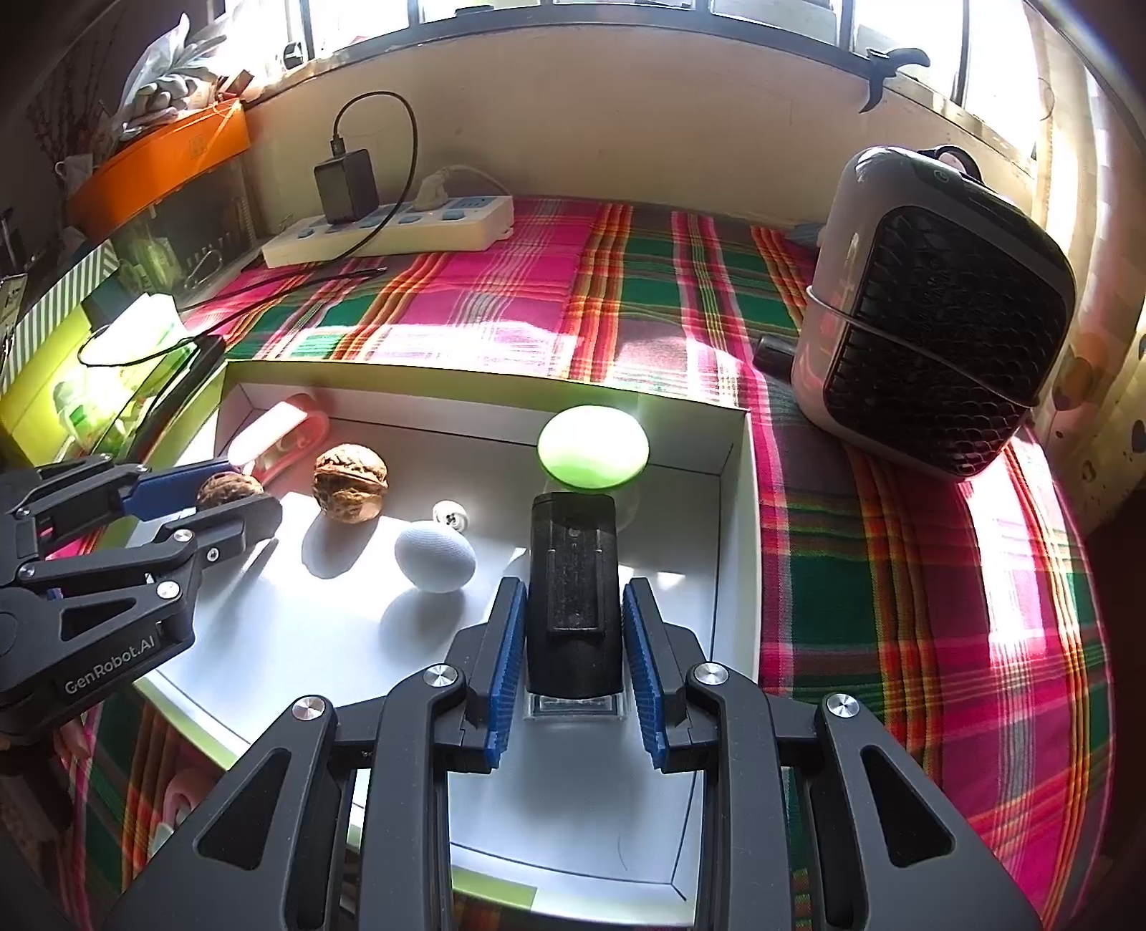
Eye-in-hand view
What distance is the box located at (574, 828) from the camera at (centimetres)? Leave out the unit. 9.2
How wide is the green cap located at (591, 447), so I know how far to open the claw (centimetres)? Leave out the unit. 3.3
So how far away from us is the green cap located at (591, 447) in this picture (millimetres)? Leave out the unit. 131
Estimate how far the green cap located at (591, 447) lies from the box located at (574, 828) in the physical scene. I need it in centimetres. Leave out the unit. 11.1
